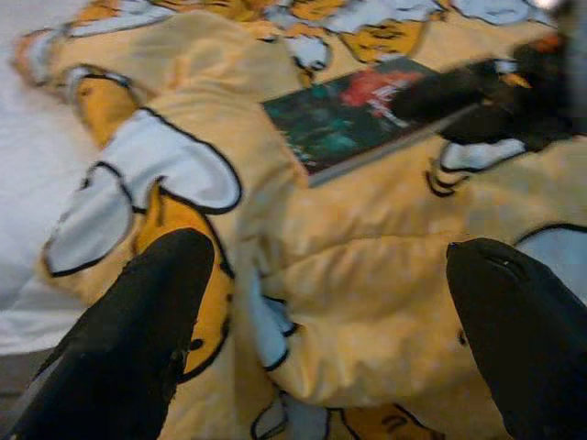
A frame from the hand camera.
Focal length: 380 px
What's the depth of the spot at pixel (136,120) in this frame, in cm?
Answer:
37.5 cm
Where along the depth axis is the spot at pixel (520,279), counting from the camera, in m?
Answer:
0.075 m
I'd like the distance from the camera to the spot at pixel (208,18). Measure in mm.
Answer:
508 mm
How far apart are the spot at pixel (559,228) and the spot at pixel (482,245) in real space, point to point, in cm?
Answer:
28.8 cm
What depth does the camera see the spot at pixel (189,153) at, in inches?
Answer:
13.1 in
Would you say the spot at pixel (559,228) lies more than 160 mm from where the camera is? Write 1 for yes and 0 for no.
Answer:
1
